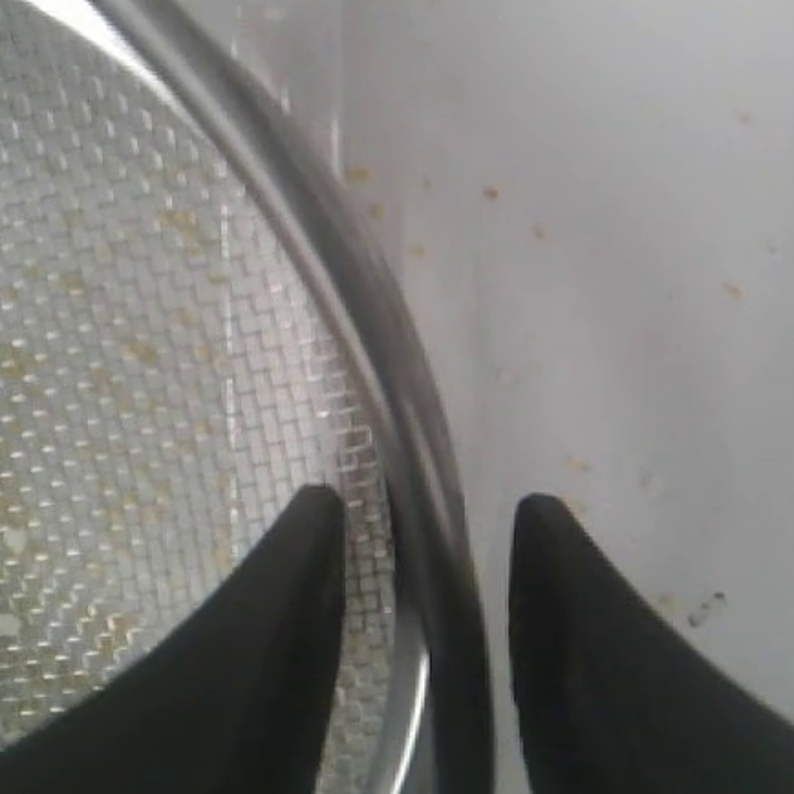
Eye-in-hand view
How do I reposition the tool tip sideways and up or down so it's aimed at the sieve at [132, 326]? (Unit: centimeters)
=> Left 4.5 centimetres; up 2.6 centimetres.
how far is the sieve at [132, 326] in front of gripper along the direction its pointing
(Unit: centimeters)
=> 3.0 centimetres.
